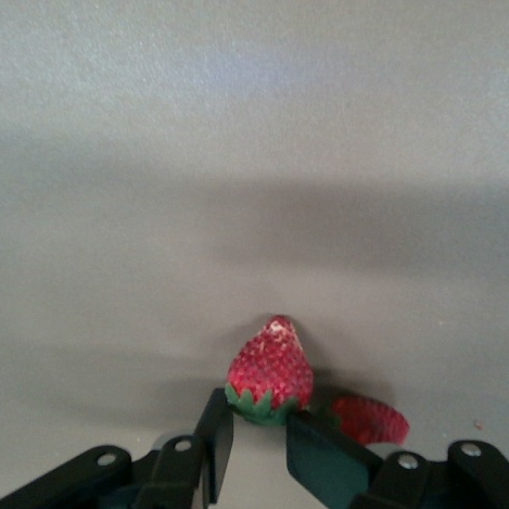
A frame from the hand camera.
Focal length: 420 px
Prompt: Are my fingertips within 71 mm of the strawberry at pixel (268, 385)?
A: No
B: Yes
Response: B: Yes

